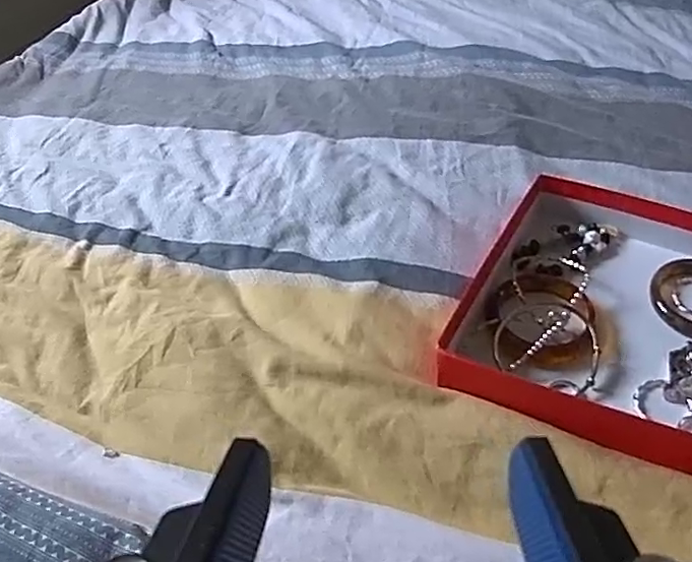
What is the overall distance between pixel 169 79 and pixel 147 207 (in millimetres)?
309

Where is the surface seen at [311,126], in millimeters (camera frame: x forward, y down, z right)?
(630, -159, -37)

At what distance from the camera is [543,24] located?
2.700 ft

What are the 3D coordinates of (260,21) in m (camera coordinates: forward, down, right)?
(0.937, -0.415, -0.142)

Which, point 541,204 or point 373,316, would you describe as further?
point 541,204

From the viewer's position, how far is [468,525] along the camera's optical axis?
298mm

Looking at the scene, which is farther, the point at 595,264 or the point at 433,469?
the point at 595,264

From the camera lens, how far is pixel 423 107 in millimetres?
631

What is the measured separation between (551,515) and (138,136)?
2.159ft

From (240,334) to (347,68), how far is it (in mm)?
448

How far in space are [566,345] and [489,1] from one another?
2.424 feet

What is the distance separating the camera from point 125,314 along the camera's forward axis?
43.9cm

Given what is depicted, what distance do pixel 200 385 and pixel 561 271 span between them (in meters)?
0.26

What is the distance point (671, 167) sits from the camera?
1.679 feet

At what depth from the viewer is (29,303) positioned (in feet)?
1.50

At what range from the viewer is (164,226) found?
0.52 m

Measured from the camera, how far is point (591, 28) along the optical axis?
0.81 meters

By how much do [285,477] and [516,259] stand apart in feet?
0.75

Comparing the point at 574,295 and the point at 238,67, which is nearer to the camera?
the point at 574,295

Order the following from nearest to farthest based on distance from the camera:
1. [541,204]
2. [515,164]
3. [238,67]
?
[541,204] < [515,164] < [238,67]

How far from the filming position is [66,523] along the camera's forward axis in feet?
0.96

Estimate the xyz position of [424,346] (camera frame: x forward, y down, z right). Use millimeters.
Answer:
(388, 41, 49)

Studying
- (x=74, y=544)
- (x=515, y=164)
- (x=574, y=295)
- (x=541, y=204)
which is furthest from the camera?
(x=515, y=164)
